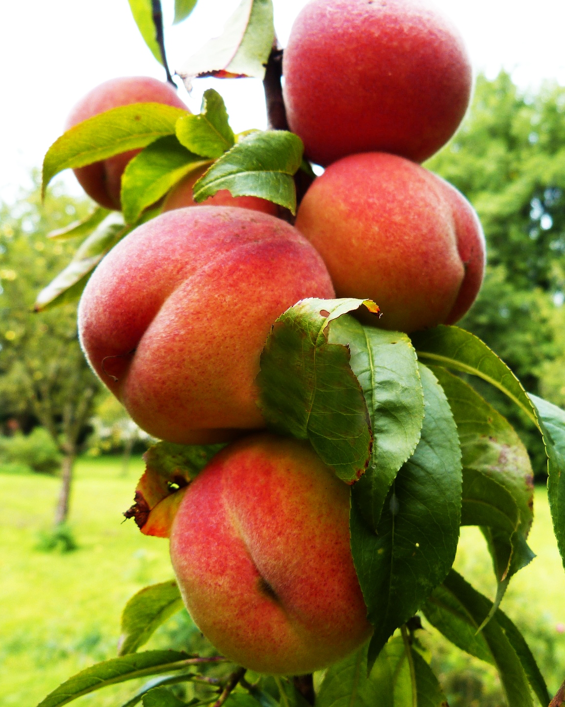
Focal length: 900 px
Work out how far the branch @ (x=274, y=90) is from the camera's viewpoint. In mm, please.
325 millimeters.
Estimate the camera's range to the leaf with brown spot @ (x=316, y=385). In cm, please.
Around 25.0 centimeters.
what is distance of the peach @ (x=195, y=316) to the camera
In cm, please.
26.1 centimeters or so.
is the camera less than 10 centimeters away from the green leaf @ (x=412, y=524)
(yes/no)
No
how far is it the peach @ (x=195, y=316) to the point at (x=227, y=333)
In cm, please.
Roughly 1.0 centimeters.
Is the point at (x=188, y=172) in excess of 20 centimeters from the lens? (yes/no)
Yes
